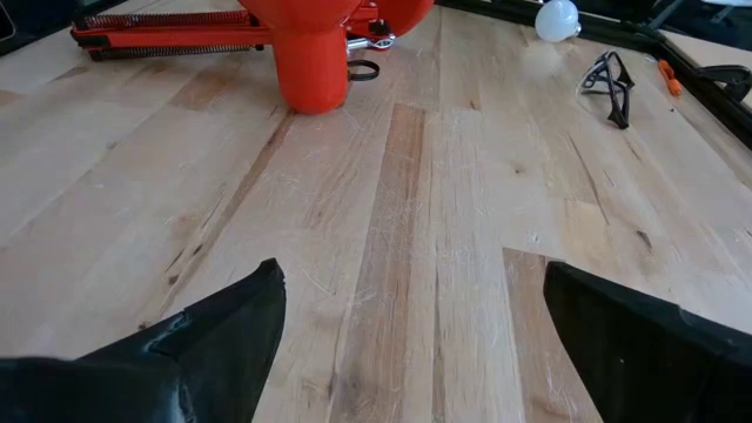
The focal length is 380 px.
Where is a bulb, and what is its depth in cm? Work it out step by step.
Position in the image: (557, 19)
Edge pixels: (536, 21), (577, 21)
Size in the image = 577 - 536 = 41 px
Actual size ≈ 5.6 cm
Distance from the camera = focal length × actual size / size in the image = 380 × 5.6 / 41 = 51.9 cm
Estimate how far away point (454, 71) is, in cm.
43.6
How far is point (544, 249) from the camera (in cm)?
25.2
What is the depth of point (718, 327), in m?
0.066
